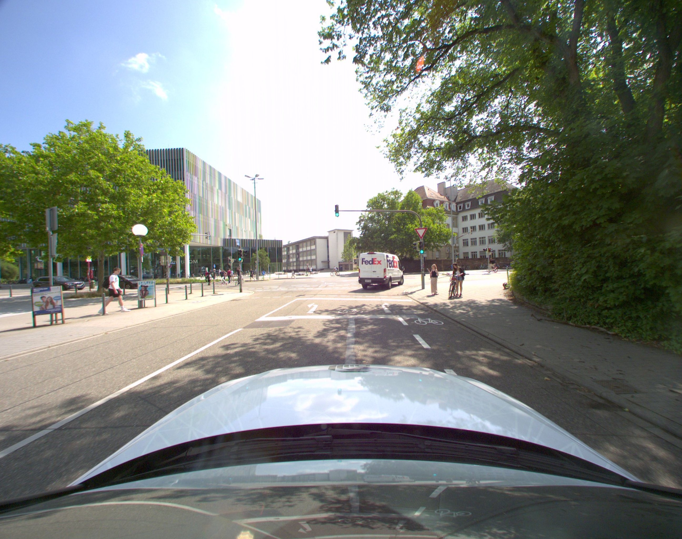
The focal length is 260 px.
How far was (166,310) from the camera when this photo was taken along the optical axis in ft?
36.2

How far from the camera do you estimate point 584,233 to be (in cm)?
615

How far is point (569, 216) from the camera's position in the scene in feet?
19.2

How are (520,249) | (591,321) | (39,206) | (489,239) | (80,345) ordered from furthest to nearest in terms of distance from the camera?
1. (489,239)
2. (39,206)
3. (520,249)
4. (80,345)
5. (591,321)

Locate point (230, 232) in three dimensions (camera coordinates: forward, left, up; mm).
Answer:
(74318, 33490, 10124)

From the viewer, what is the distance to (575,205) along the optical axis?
5.76 m

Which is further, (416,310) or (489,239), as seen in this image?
(489,239)

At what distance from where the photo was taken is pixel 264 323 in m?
7.42

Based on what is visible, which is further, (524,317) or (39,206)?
(39,206)

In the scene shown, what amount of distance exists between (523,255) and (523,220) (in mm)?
1816

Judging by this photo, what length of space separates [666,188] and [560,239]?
6.85 feet

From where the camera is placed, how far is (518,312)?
24.5 ft

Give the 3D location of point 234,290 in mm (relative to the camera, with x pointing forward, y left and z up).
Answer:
(21424, 9386, -1866)

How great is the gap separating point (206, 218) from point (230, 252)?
1120 cm

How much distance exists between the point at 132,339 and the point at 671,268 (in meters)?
10.8

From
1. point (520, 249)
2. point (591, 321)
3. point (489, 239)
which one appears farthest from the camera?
point (489, 239)

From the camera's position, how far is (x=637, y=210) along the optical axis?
5225 mm

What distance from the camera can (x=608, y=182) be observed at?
5143 mm

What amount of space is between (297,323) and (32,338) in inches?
272

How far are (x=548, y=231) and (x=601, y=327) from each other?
249cm

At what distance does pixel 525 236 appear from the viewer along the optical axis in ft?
27.1

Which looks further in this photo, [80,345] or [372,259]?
[372,259]

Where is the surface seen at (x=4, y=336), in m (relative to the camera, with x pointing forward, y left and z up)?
(6.93, 9.28, -1.83)
